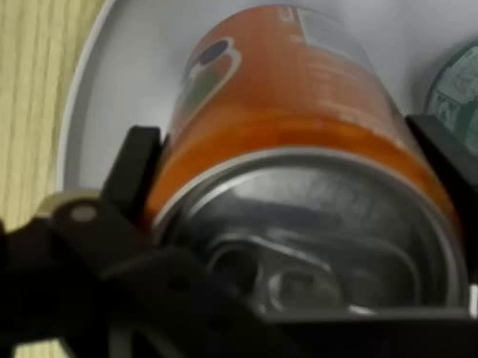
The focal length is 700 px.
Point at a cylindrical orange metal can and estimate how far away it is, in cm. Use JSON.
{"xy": [299, 197], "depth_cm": 12.6}
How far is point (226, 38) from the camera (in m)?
0.18
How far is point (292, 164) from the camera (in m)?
0.12
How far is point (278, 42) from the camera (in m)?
0.17
